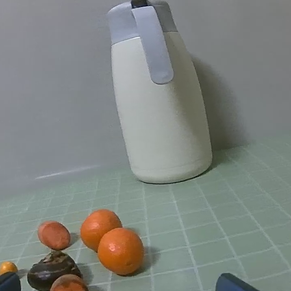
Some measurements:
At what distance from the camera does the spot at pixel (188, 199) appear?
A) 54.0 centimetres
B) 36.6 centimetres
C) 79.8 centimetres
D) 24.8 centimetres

B) 36.6 centimetres

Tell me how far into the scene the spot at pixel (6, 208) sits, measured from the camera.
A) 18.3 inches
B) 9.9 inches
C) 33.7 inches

A) 18.3 inches

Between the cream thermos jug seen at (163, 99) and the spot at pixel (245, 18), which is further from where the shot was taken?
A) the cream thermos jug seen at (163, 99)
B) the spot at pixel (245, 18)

B) the spot at pixel (245, 18)

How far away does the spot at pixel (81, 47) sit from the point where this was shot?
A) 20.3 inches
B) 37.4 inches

A) 20.3 inches

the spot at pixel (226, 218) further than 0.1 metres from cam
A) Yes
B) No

A) Yes

